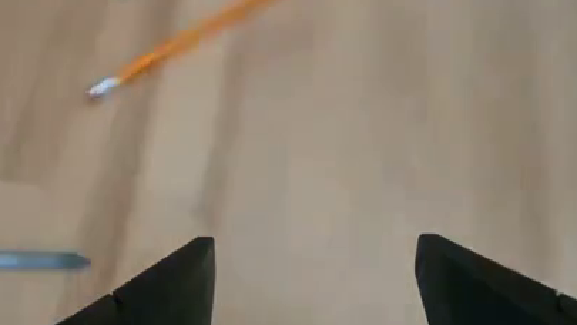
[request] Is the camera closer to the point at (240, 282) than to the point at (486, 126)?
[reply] Yes.
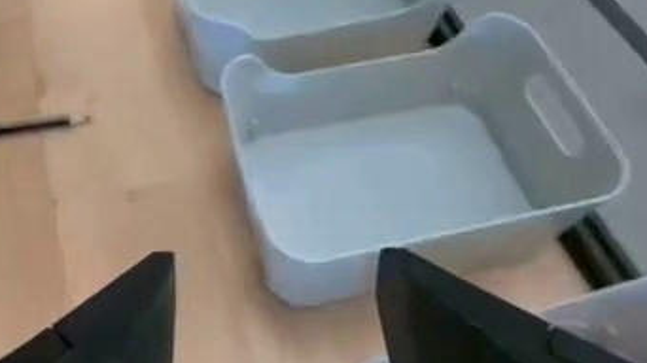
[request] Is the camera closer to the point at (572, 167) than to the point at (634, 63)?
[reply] Yes.
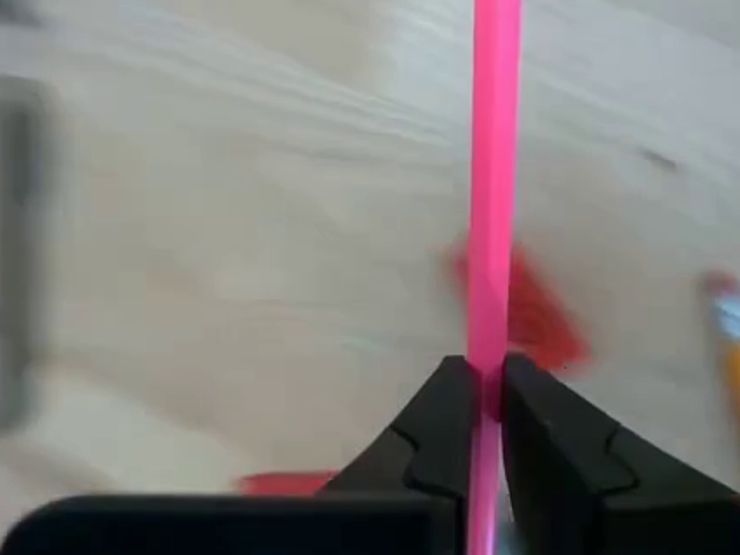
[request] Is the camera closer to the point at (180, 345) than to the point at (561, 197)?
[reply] No.
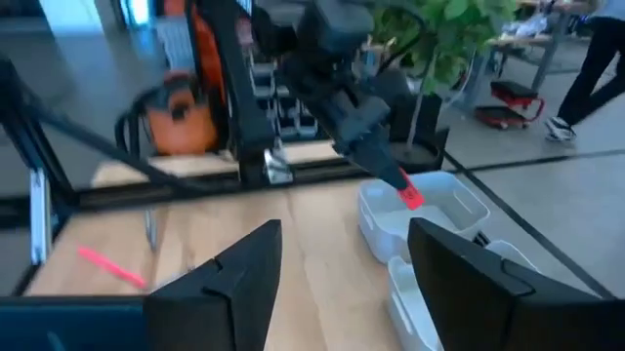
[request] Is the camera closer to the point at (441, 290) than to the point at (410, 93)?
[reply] Yes.
